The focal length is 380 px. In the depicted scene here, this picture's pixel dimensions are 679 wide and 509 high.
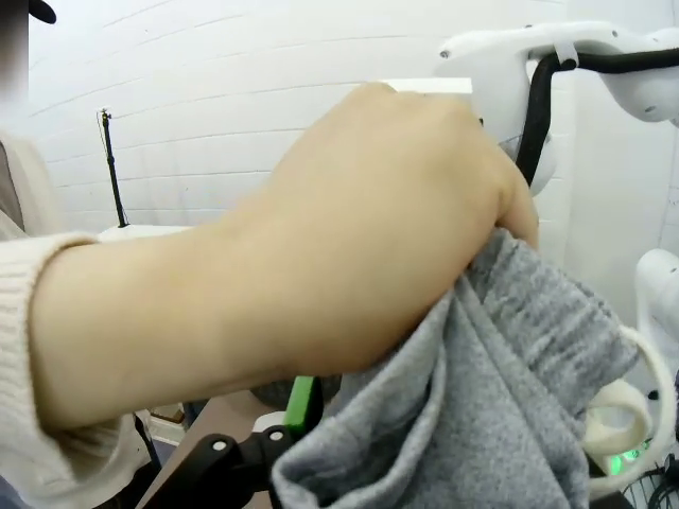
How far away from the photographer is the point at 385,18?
4.392ft

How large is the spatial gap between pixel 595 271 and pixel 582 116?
70.1cm

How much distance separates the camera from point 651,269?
507 mm

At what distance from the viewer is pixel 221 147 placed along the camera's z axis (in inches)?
67.22

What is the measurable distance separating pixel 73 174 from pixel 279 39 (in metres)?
1.584

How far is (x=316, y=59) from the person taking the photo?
4.806ft

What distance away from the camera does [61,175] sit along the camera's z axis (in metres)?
2.029

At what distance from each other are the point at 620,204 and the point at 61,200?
126.88 inches

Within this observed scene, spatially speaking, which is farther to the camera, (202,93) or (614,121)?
(202,93)

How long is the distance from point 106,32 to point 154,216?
112.2 cm

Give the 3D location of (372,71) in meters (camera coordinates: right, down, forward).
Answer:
(0.146, -0.769, 1.438)

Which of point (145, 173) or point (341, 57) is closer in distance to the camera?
point (341, 57)

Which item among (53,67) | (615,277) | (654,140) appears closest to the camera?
(654,140)

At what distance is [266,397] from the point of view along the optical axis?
1.993ft

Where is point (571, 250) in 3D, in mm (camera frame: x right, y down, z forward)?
(1033, -38, 1475)

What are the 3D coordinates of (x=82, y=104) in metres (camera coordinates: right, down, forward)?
(-1.515, -0.920, 1.786)

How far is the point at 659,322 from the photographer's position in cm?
48.2

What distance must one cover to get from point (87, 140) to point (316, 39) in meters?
1.492

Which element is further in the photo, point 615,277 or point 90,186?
point 90,186

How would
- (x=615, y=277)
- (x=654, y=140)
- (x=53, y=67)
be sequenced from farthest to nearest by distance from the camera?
(x=53, y=67), (x=615, y=277), (x=654, y=140)

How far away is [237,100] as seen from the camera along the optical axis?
1.601 m

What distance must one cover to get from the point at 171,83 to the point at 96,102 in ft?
1.906

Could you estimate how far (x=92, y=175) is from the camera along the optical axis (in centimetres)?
196.2
